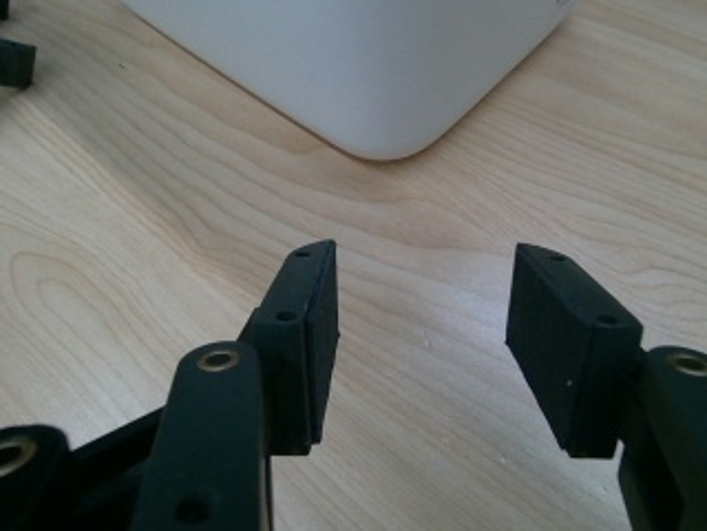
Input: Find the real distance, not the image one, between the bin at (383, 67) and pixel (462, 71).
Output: 1.6 inches
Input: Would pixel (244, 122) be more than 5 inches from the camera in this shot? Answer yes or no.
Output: yes
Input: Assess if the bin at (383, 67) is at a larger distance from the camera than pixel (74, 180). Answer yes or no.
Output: no
